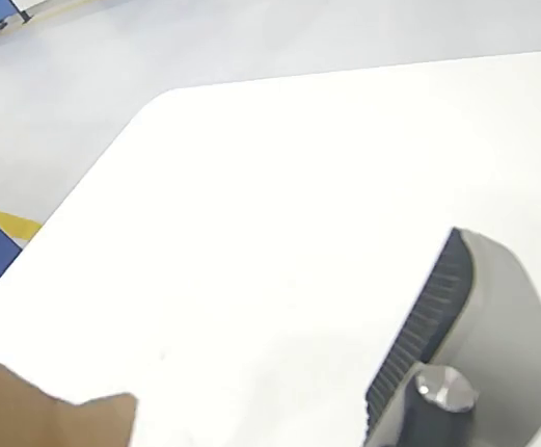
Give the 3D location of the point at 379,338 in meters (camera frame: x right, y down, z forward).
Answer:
(0.068, 0.071, 0.339)

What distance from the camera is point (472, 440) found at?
0.079 m

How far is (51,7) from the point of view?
15.177 feet

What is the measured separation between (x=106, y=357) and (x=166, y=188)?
207 mm

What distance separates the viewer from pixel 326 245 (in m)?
0.406

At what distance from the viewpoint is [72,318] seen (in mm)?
451

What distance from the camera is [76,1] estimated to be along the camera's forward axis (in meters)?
4.412

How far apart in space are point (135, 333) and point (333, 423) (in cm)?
18.0

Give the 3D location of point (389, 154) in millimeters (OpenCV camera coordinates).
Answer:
(98, -57, 451)

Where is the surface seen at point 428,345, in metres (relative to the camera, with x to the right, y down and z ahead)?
(0.027, 0.020, 0.093)

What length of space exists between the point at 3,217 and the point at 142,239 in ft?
6.346

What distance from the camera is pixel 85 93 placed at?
9.008 ft

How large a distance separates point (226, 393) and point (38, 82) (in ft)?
11.377

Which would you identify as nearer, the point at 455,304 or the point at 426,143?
the point at 455,304

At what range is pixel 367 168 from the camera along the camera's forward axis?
0.449m

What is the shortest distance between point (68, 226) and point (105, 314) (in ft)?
0.569

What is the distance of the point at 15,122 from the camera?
291.2 centimetres

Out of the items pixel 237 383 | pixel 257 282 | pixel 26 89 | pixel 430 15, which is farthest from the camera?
pixel 26 89

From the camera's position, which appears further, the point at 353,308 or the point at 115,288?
the point at 115,288

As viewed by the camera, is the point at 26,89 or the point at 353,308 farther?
the point at 26,89

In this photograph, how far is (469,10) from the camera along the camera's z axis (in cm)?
180.6

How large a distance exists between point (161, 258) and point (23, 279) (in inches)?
7.38

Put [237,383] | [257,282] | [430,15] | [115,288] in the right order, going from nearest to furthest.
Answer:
[237,383] → [257,282] → [115,288] → [430,15]
